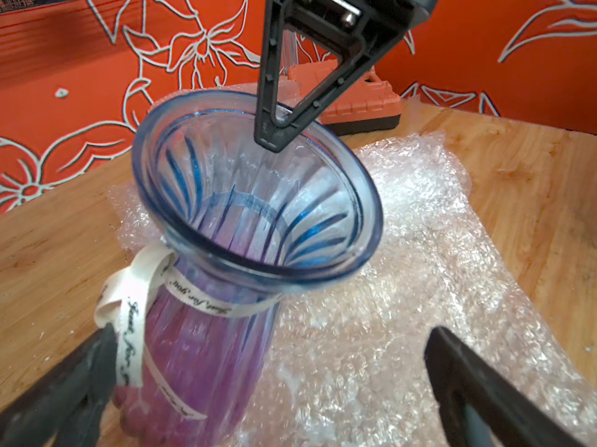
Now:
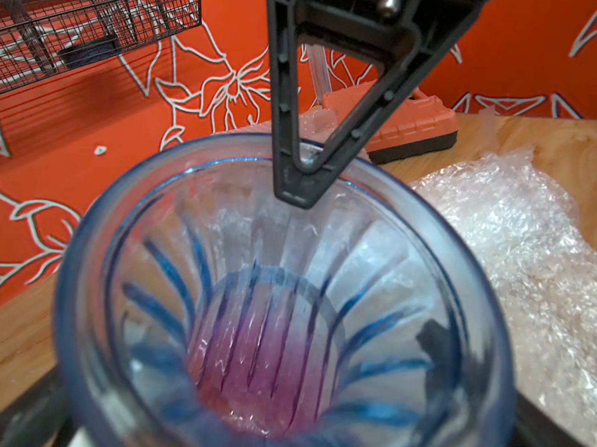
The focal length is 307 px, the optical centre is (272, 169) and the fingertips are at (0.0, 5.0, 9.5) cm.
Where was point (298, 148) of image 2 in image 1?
[275, 109]
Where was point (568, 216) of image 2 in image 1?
[462, 187]
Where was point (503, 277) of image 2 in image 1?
[410, 227]
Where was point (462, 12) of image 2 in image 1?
[392, 34]
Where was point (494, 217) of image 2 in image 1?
[410, 183]
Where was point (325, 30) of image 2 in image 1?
[304, 25]
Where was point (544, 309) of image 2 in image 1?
[434, 251]
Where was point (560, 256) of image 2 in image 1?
[451, 214]
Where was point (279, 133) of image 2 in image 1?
[263, 96]
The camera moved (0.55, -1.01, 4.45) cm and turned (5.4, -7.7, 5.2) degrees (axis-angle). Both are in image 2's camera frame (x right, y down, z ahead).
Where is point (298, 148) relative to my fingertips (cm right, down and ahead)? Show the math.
In image 1: (275, 109)
Lens distortion: small, but non-square pixels can throw off triangulation
Depth ≈ 10.2 cm
Right of the camera = (x − centre x) × depth ÷ focal length = (298 − 272) × 10.2 ÷ 307 = 0.9 cm
Down from the camera = (y − centre y) × depth ÷ focal length = (148 − 169) × 10.2 ÷ 307 = -0.7 cm
Offset = (right, down, depth) − fingertips = (0.9, -0.7, 10.2) − (0.0, 5.0, 9.5) = (0.9, -5.7, 0.7) cm
Between the fingers? no
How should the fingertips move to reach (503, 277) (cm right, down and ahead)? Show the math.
In image 1: (410, 227)
Lens distortion: small
Without the rotation = (410, 227) rotated by (-5.4, 7.7, -5.2) degrees = (474, 247)
Disparity in y = 247 − 277 = -30 px
Pixels from centre = 247 − 169 = 78 px
Depth = (focal length × move down − pixels from centre × move ahead) ÷ disparity = (307 × (-1.01) − 78 × 4.45) ÷ (-30) = (-310.07 − 347.1) ÷ (-30) = -657.17 ÷ (-30) = 21.9 cm
Right of the camera ≈ 16.5 cm
Down from the camera ≈ 7.3 cm
Offset = (right, down, depth) − fingertips = (16.5, 7.3, 21.9) − (0.0, 5.0, 9.5) = (16.5, 2.3, 12.4) cm
Between the fingers? no
